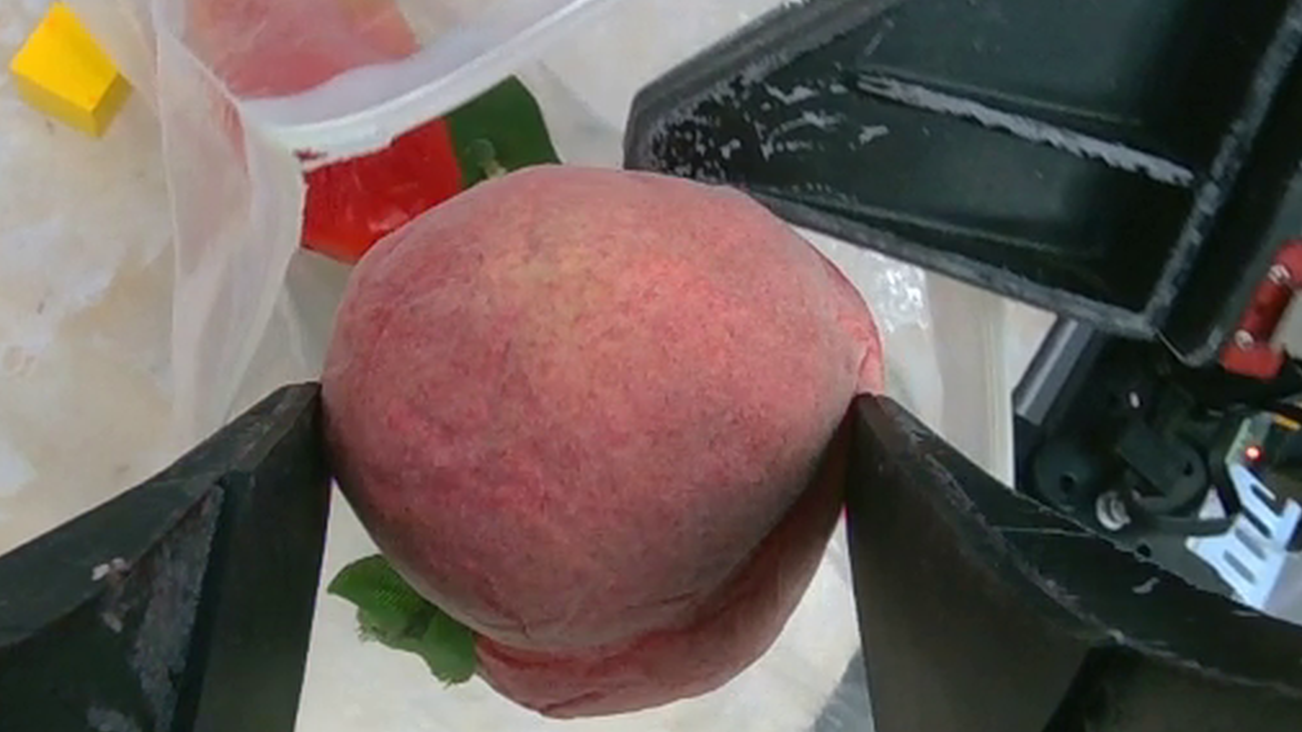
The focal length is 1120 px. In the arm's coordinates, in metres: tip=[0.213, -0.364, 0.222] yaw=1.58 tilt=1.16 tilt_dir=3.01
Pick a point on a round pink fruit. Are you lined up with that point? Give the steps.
Round pink fruit: pixel (602, 346)
Spot straight below the gripper: (583, 425)
Error right in the image: about -0.006 m
Error up in the image: about 0.005 m
Image right, in the arm's axes = (cos(yaw), sin(yaw)) = (cos(1.58), sin(1.58)) = (-0.009, 1.000)
Image up, in the arm's axes = (-sin(yaw), cos(yaw)) = (-1.000, -0.009)
Move = error right * image right + error up * image up = -0.006 * (-0.009, 1.000) + 0.005 * (-1.000, -0.009) = (-0.005, -0.006) m
Target = tip + move = (0.213, -0.364) + (-0.005, -0.006) = (0.208, -0.370) m
Distance to move = sqrt((-0.005)^2 + (-0.006)^2) = 0.008 m
Lined up (within 0.02 m)? 0.008 < 0.02, so yes
